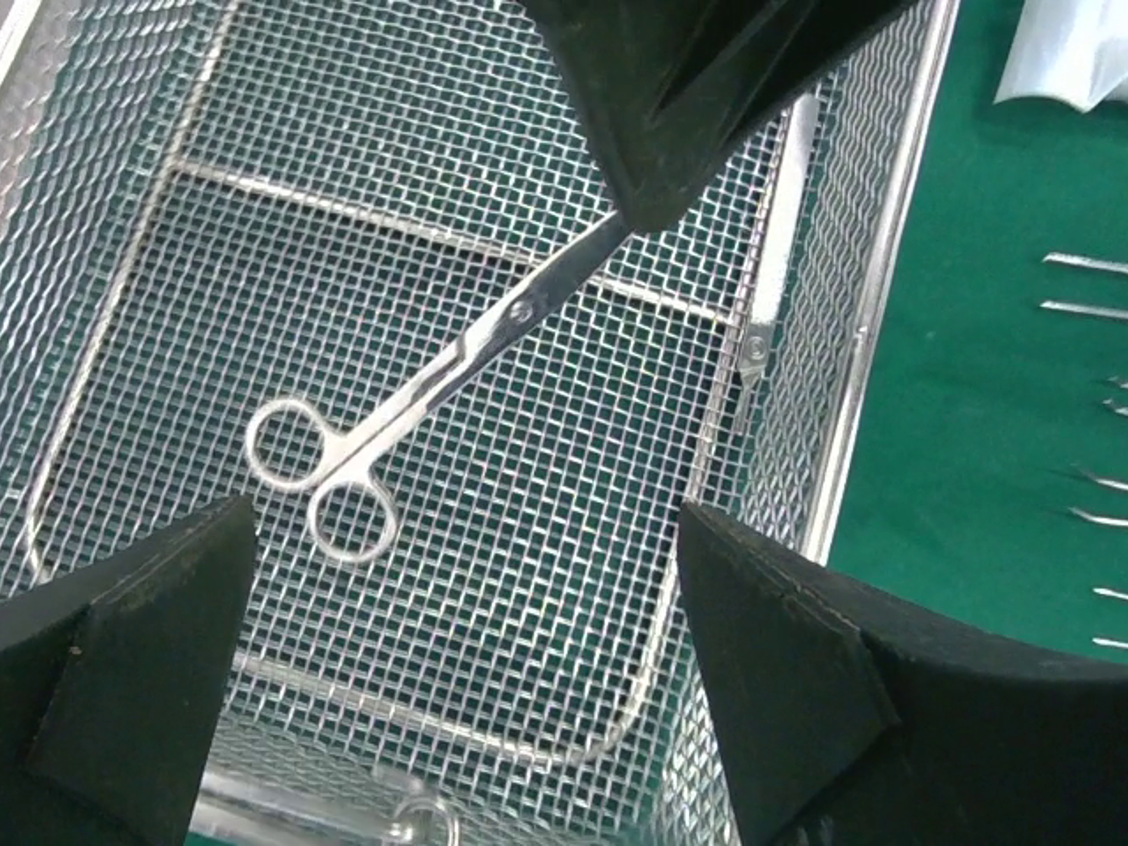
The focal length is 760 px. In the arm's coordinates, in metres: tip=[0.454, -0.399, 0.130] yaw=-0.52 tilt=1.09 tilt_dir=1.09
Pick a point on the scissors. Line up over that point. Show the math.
Scissors: pixel (541, 291)
Going straight down, the gripper lands at: (488, 550)
Offset right in the picture ≈ 0.016 m
Offset up in the picture ≈ 0.060 m
Picture right, in the arm's axes = (cos(yaw), sin(yaw)) = (cos(-0.52), sin(-0.52)) = (0.868, -0.497)
Picture up, in the arm's axes = (-sin(yaw), cos(yaw)) = (0.497, 0.868)
Move = offset right × picture right + offset up × picture up = 0.016 × (0.868, -0.497) + 0.060 × (0.497, 0.868) = (0.044, 0.044) m
Goal = tip + move = (0.454, -0.399) + (0.044, 0.044) = (0.498, -0.355) m
Length of the move = √(0.044² + 0.044²) = 0.062 m
Lined up before the move (within 0.02 m)? 0.062 ≥ 0.02, so no
